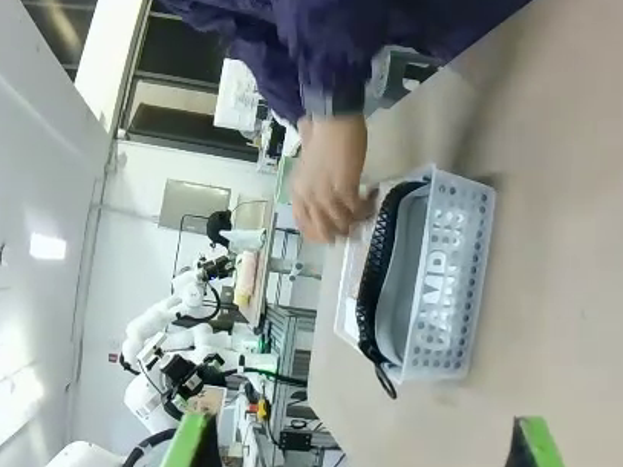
Operator: How far does the camera sit from pixel (x=277, y=397), in m? Reply in plain English.
Robot: Its depth is about 2.22 meters.
Operator: How far does the camera sit from pixel (x=51, y=409), in m? Reply in plain English.
Robot: Its depth is about 3.91 meters.
Operator: How far does the camera sit from pixel (x=11, y=355), in m? Reply in plain English.
Robot: Its depth is about 3.13 meters.
Operator: How far does the camera sit from pixel (x=450, y=406), in m? Reply in plain English.
Robot: Its depth is about 0.56 meters.
Operator: How far does the camera sit from pixel (x=13, y=411), in m? Reply in plain English.
Robot: Its depth is about 3.16 meters.
Operator: How far does the camera sit from pixel (x=447, y=392), in m? Reply in plain English.
Robot: Its depth is about 0.57 meters.
Operator: Find the depth of pixel (x=34, y=455). (Unit: m) Reply in plain English.
Robot: That's 3.54 meters.
Operator: What's the spatial distance between pixel (x=11, y=355) and pixel (x=277, y=397), in m? Reply in plain English.
Robot: About 2.00 meters apart.
